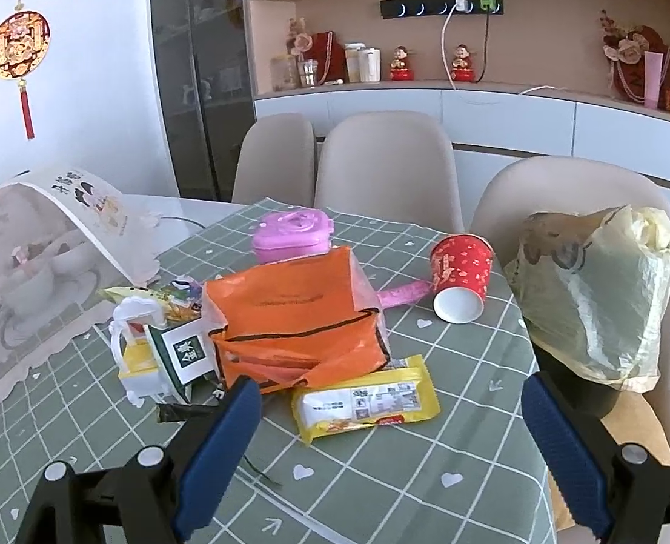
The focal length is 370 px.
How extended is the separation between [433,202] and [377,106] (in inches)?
16.38

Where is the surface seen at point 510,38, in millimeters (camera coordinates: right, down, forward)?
(585, -844, 1026)

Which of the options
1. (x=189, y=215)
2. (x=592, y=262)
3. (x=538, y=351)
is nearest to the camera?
(x=592, y=262)

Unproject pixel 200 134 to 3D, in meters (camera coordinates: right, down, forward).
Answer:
(-0.727, -0.715, 1.786)

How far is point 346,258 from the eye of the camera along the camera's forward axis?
1.054ft

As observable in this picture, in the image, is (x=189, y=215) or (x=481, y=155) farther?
(x=481, y=155)

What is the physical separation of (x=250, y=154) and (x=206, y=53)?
2.344 feet

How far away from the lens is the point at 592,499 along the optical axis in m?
0.054

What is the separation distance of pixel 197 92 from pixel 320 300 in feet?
5.790

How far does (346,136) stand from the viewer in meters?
1.040

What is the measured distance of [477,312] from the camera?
13.83 inches

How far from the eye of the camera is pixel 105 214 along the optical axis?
1.912 ft

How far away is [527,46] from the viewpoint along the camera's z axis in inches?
39.68

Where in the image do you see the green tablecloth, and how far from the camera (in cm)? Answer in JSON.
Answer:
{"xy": [394, 503], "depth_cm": 21.4}

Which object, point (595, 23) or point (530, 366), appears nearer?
point (530, 366)

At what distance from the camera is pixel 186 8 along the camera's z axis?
142.7 cm

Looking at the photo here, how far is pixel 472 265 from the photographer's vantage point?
1.176ft

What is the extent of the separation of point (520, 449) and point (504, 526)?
0.066 metres
